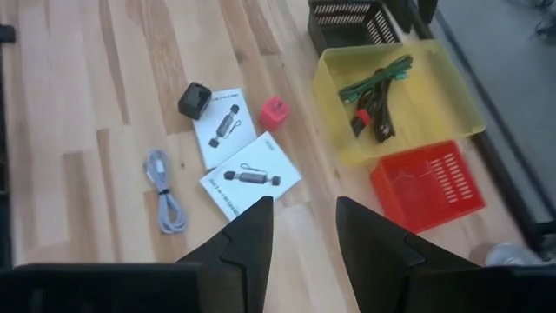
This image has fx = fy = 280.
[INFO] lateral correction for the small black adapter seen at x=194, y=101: Left.
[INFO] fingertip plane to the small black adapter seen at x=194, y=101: 28.5 cm.
